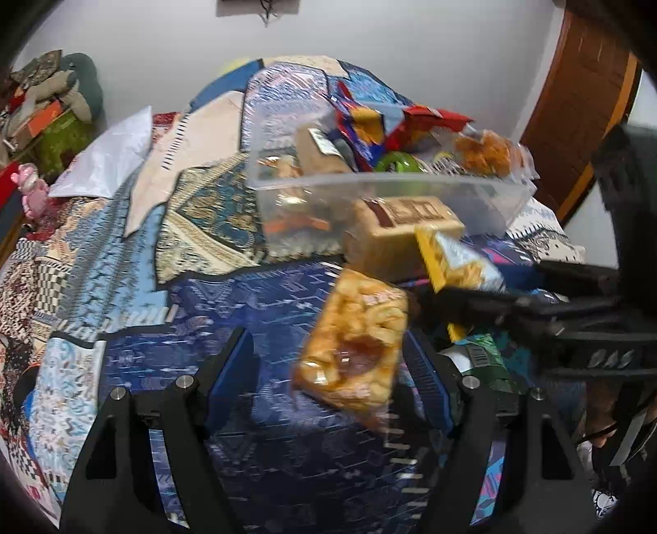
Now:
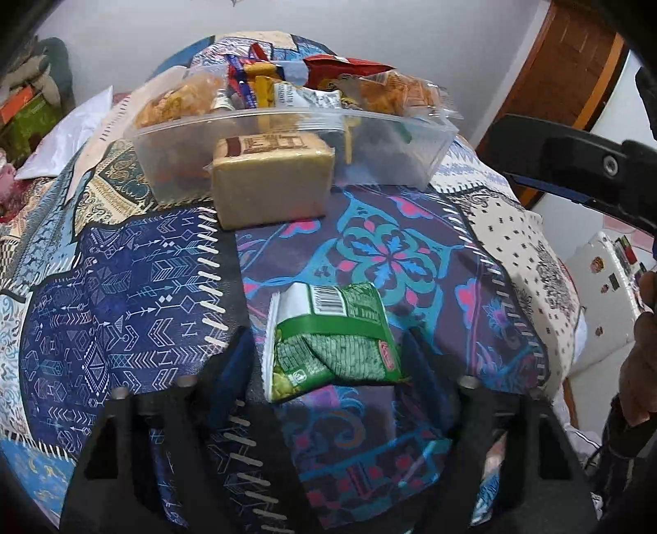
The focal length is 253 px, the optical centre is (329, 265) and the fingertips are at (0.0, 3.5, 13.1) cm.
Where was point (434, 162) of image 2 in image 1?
[513, 214]
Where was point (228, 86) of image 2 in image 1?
[334, 131]
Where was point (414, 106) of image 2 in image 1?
[510, 169]
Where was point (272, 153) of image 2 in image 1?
[421, 224]
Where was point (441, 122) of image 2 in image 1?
[525, 182]
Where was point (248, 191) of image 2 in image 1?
[394, 257]
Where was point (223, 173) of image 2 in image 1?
[378, 243]
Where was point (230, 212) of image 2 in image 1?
[370, 275]
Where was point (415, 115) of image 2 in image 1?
[510, 176]
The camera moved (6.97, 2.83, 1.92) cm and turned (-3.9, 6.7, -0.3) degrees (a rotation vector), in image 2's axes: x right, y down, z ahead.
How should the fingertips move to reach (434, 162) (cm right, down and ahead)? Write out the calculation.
Match in image 1: (513, 214)
Lens distortion: too large to triangulate
Estimated depth ≈ 20.6 cm
Right of the camera ≈ 9.8 cm
Down from the camera ≈ -9.5 cm
From the fingertips = (right, down, depth) − fingertips = (9.8, -9.5, 20.6) − (0.0, 3.5, 13.1) = (9.8, -13.0, 7.5) cm
Between the fingers? no
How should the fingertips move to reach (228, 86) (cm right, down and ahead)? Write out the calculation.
Match in image 1: (334, 131)
Lens distortion: too large to triangulate
Estimated depth ≈ 16.5 cm
Right of the camera ≈ -8.7 cm
Down from the camera ≈ -15.5 cm
From the fingertips = (right, down, depth) − fingertips = (-8.7, -15.5, 16.5) − (0.0, 3.5, 13.1) = (-8.7, -19.0, 3.4) cm
Between the fingers? no
